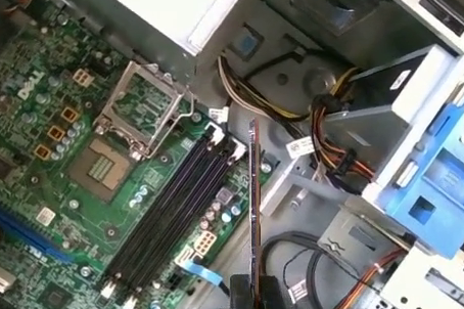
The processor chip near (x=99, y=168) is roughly 4.0 centimeters across.
